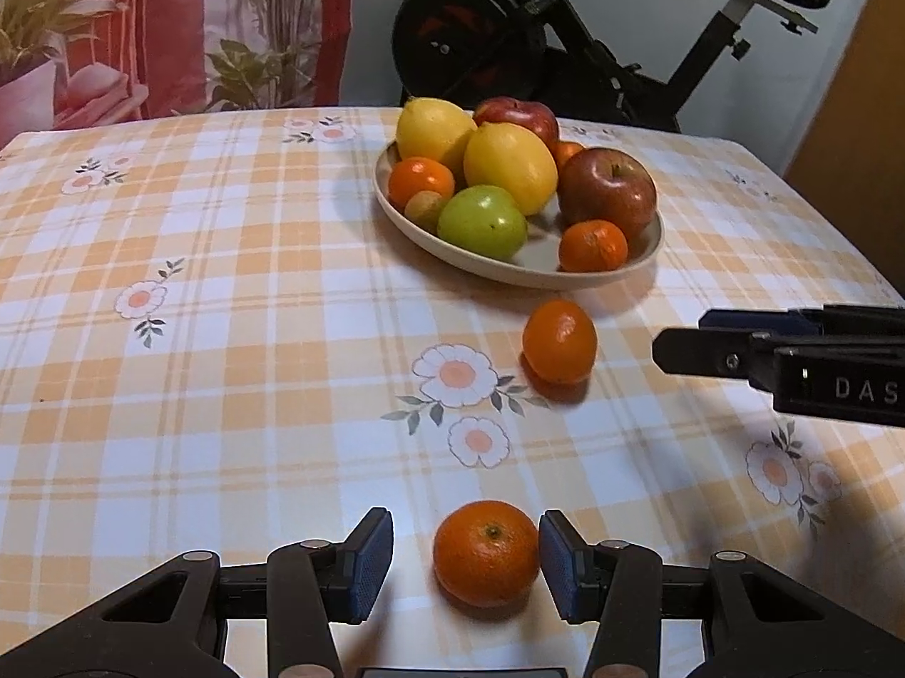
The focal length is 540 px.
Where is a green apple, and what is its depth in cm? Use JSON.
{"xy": [483, 219], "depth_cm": 27.0}
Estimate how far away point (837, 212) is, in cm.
71.8
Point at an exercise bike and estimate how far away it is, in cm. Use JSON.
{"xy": [467, 42], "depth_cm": 116.9}
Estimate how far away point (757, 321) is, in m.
0.21
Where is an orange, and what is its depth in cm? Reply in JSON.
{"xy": [487, 564], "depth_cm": 16.5}
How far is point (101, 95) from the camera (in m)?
0.47
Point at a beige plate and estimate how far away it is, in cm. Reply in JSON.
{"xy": [538, 252], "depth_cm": 32.1}
